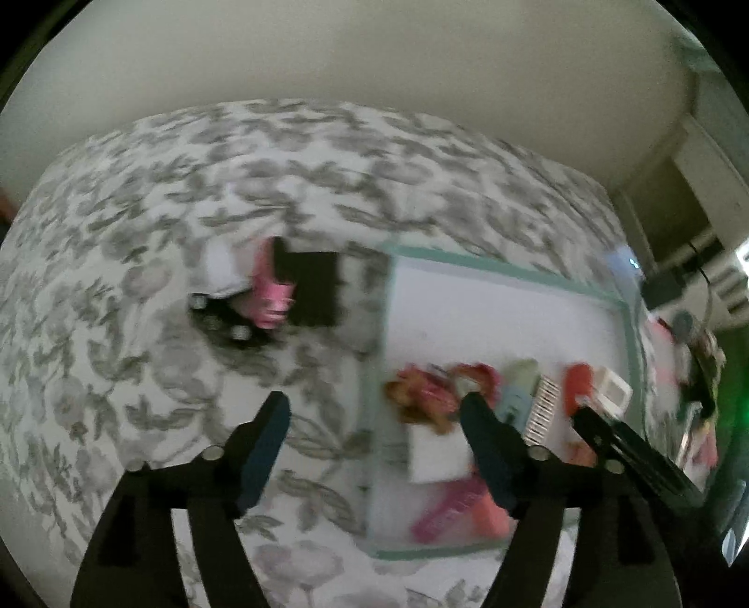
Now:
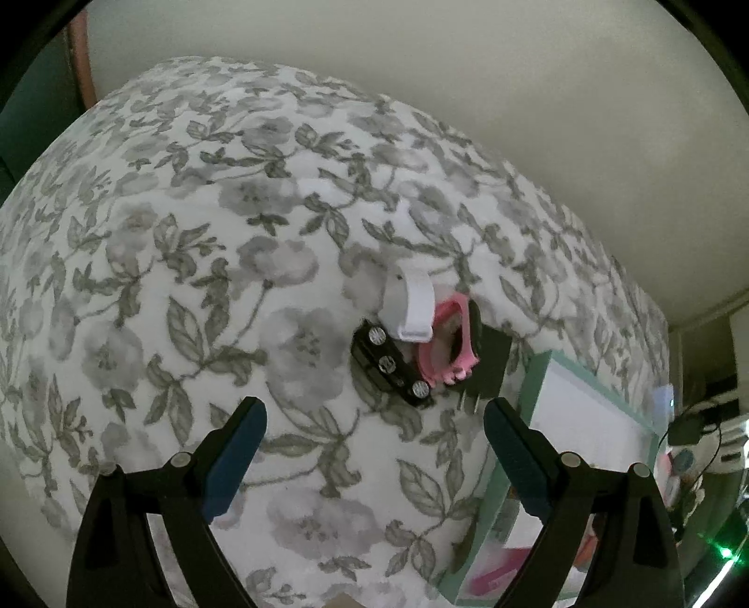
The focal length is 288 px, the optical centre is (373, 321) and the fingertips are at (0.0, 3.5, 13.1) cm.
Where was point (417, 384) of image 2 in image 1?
[235, 330]
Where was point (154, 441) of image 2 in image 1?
[103, 451]
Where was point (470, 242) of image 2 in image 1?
[297, 189]
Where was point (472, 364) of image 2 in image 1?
[287, 293]
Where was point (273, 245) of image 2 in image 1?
[140, 270]
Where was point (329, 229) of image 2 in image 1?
[176, 238]
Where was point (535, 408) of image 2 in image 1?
[391, 311]
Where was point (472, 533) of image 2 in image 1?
[371, 470]
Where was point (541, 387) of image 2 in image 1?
[394, 288]
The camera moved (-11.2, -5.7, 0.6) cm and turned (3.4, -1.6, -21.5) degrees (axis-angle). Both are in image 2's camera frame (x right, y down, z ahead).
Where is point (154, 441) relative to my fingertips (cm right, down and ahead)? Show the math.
Match in image 1: (103, 451)
Lens distortion: too large to triangulate
Depth ≈ 14.7 cm
Right of the camera ≈ -15.5 cm
Down from the camera ≈ 8.5 cm
From the fingertips = (right, down, depth) − fingertips = (-15.5, 8.5, 14.7) − (0.0, 3.5, 13.1) = (-15.5, 5.0, 1.6) cm
If I closed now, would that point be between the fingertips? no
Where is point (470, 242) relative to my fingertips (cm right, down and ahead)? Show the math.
Match in image 1: (297, 189)
Lens distortion: too large to triangulate
Depth ≈ 25.7 cm
Right of the camera ≈ 9.3 cm
Down from the camera ≈ -7.5 cm
From the fingertips = (right, down, depth) − fingertips = (9.3, -7.5, 25.7) − (0.0, 3.5, 13.1) = (9.3, -11.0, 12.6) cm
If I closed now, would that point be between the fingertips? no
